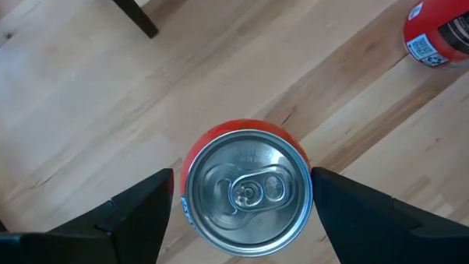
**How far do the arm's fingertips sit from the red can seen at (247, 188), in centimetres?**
0.6 cm

